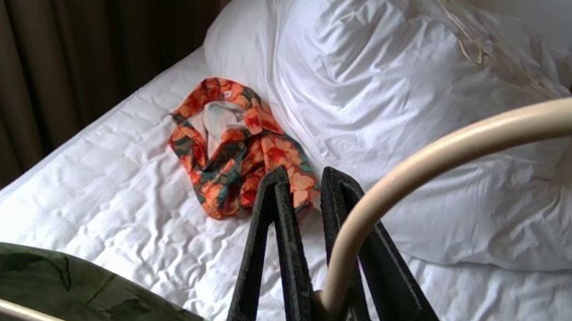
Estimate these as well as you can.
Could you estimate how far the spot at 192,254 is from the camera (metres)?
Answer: 0.878 metres, roughly.
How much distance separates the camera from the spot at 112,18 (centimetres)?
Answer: Roughly 188.4 centimetres from the viewpoint.
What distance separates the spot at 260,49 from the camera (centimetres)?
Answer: It's 113.9 centimetres away.
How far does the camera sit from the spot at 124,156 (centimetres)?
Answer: Roughly 103.3 centimetres from the viewpoint.
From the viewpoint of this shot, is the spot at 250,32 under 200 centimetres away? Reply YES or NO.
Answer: YES
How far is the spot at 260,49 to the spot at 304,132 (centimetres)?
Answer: I'd say 27.4 centimetres.
